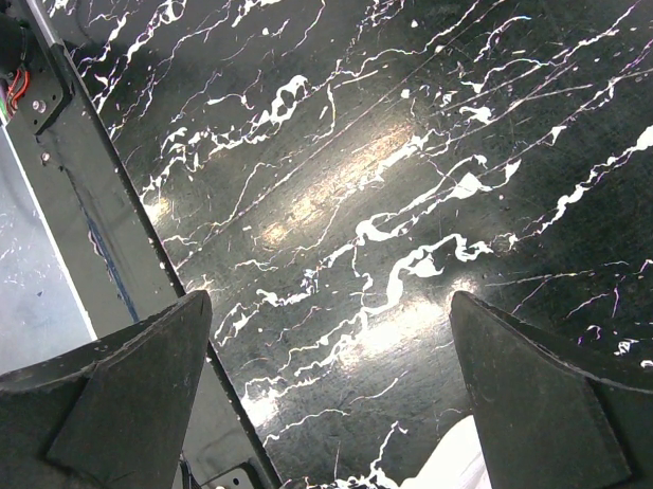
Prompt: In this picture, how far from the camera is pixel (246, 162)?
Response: The depth is 0.354 metres.

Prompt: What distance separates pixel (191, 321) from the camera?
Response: That's 0.128 metres.

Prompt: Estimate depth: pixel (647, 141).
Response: About 0.233 metres.

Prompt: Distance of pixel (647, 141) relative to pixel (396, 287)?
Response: ~0.175 metres

